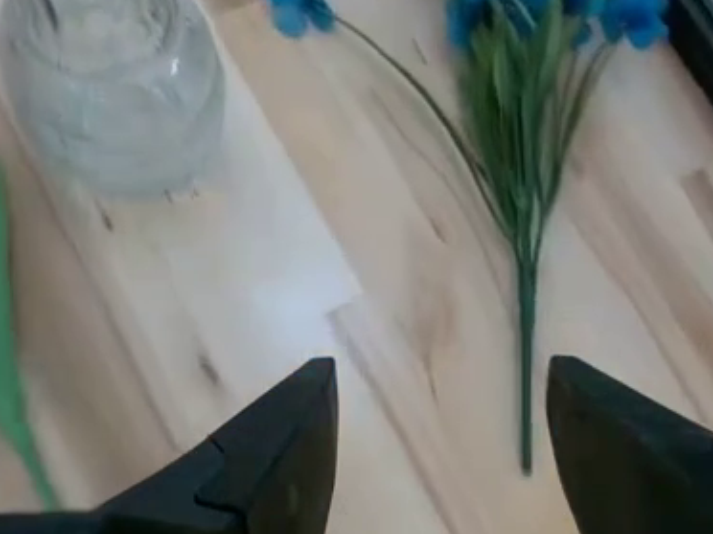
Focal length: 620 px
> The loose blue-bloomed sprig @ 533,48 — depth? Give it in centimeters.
28.6 centimeters
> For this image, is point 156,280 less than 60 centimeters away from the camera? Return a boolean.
true
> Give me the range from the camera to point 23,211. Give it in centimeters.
26.0 centimeters
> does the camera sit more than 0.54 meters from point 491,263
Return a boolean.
false
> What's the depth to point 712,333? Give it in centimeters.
30.1 centimeters
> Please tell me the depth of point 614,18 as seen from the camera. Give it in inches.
12.3 inches
